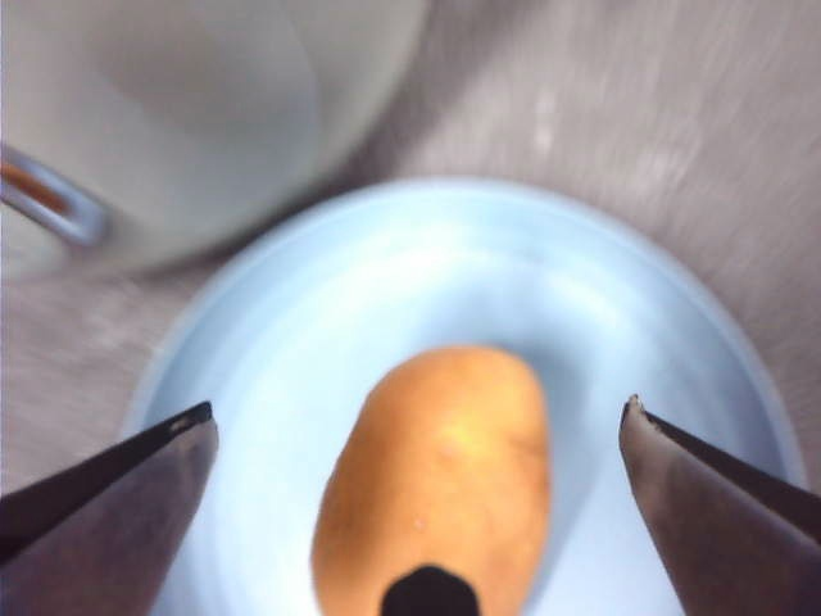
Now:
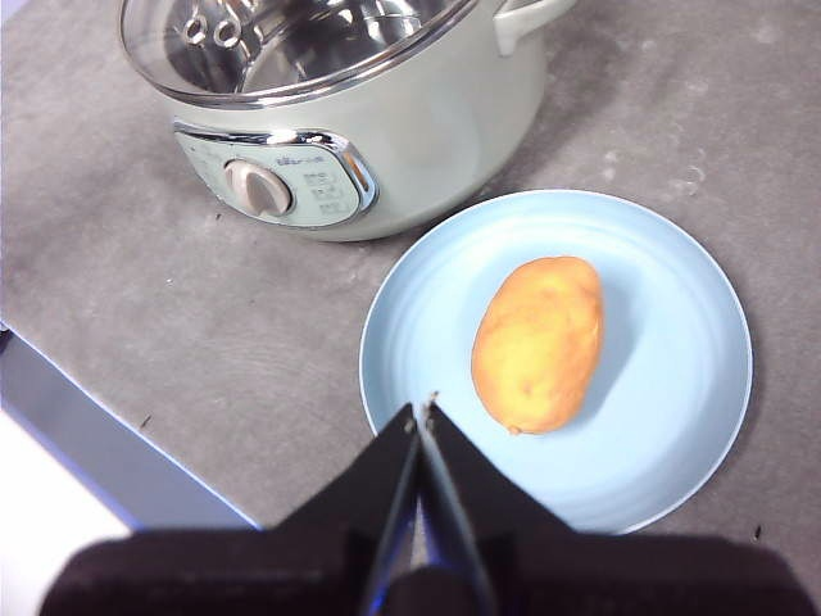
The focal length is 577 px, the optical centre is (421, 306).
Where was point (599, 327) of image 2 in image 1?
[549, 514]
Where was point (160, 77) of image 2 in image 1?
out of view
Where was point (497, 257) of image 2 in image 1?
[362, 304]
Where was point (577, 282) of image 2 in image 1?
[505, 433]
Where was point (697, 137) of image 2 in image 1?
[685, 74]
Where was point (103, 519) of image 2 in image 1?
out of view
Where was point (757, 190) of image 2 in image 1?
[784, 174]
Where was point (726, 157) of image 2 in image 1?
[733, 111]
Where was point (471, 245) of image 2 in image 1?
[316, 285]
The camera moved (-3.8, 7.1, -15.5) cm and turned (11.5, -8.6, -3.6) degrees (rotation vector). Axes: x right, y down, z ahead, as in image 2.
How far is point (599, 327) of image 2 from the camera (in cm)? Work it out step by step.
Same point in image 1: (549, 514)
Lens distortion: small
Without the rotation = (549, 514) rotated by (-11.5, 8.6, 3.6) degrees = (643, 684)
Disparity in y = 684 - 327 = 357 px
Pixels from centre = 684 - 306 = 378 px
Depth = (focal length × move down - pixels from centre × move ahead) / disparity = (577 × 7.1 - 378 × (-15.5)) / 357 = (4096.7 - (-5859)) / 357 = 9955.7 / 357 = 27.9 cm
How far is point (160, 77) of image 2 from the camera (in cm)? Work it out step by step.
Same point in image 1: out of view, so can't triangulate
Estimated depth ≈ 32.3 cm
